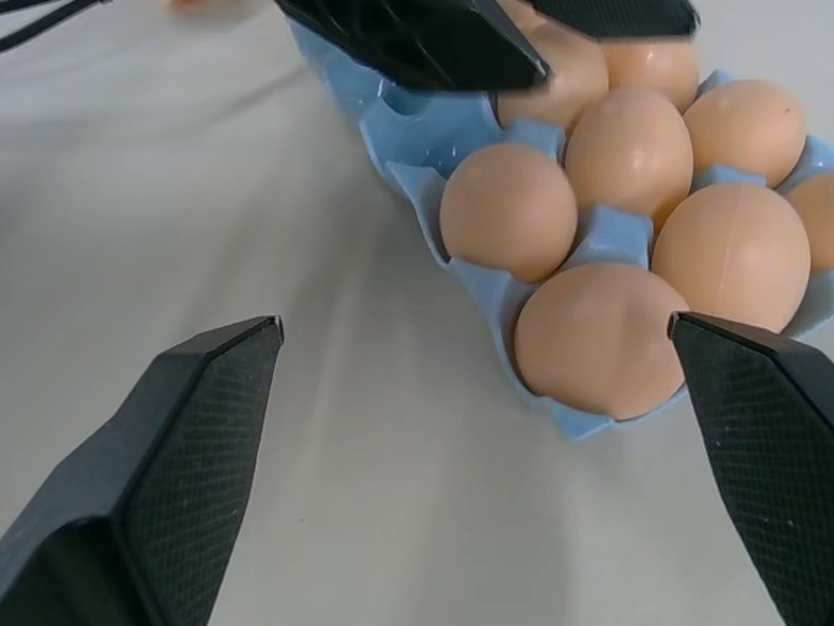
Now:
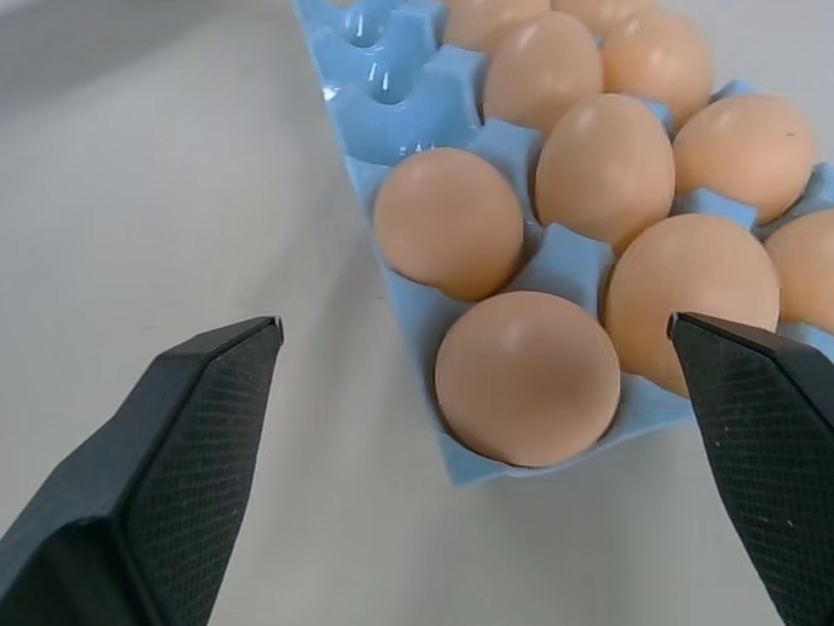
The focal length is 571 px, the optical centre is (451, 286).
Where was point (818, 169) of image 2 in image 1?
[806, 141]
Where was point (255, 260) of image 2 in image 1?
[299, 275]
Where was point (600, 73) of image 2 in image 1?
[606, 71]
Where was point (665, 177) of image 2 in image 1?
[686, 157]
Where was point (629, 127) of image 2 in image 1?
[651, 115]
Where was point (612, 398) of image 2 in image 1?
hidden
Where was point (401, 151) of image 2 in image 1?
[427, 153]
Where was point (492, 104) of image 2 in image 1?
[509, 108]
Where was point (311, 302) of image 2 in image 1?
[364, 307]
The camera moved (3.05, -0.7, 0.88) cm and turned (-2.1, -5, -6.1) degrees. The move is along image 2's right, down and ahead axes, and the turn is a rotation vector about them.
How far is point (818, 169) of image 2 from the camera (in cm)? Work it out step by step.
Same point in image 1: (806, 141)
Lens distortion: small
Corrected for the turn = (806, 141) rotated by (2.1, 5, 6.1) degrees = (899, 153)
Parallax in x = 899 - 818 = 81 px
Pixels from centre = 899 - 451 = 448 px
Depth = (focal length * move right - pixels from centre * move ahead) / parallax = (571 * 3.05 - 448 * 0.88) / 81 = (1741.55 - 394.24) / 81 = 1347.31 / 81 = 16.6 cm
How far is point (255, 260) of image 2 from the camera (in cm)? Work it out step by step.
Same point in image 1: (299, 275)
Lens distortion: small
Corrected for the turn = (299, 275) rotated by (2.1, 5, 6.1) degrees = (354, 241)
Parallax in x = 354 - 255 = 99 px
Pixels from centre = 354 - 451 = -97 px
Depth = (focal length * move right - pixels from centre * move ahead) / parallax = (571 * 3.05 - (-97) * 0.88) / 99 = (1741.55 - (-85.36)) / 99 = 1826.91 / 99 = 18.5 cm
